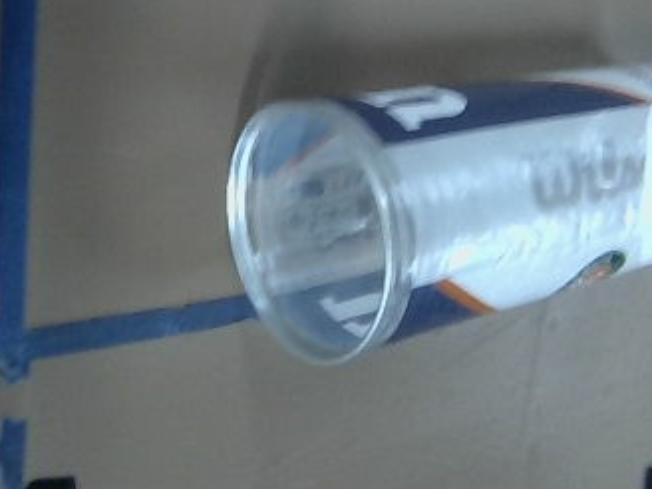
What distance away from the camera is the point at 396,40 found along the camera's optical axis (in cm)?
31.6

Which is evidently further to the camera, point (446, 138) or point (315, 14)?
point (315, 14)

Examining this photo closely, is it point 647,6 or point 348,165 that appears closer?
point 348,165

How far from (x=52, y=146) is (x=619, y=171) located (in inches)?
6.88

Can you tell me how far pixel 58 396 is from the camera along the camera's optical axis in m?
0.28

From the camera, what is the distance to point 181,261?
288 mm

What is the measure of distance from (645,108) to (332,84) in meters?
0.10

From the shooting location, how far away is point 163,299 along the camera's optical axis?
0.29 m

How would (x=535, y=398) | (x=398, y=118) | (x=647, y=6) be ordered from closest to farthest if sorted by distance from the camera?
1. (x=398, y=118)
2. (x=647, y=6)
3. (x=535, y=398)

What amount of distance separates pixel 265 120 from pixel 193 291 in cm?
6.0

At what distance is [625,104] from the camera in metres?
0.31

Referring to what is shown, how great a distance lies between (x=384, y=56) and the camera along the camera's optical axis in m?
0.32

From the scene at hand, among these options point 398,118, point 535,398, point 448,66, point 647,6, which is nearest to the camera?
point 398,118

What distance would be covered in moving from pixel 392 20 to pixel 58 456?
177mm

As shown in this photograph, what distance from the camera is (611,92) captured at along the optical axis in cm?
31.0

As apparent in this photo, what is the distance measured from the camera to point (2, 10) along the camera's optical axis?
0.23 metres

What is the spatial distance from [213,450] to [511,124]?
0.15 metres

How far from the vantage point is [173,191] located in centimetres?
27.8

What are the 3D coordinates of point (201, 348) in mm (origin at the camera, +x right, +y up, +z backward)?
(-41, -34, -302)

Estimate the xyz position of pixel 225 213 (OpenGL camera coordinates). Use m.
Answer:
(-0.032, 0.010, -0.293)

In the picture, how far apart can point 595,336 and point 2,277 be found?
28.9 centimetres

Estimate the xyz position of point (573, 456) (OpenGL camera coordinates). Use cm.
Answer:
(11.9, -10.1, -45.9)

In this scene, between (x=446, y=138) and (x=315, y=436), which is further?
(x=315, y=436)
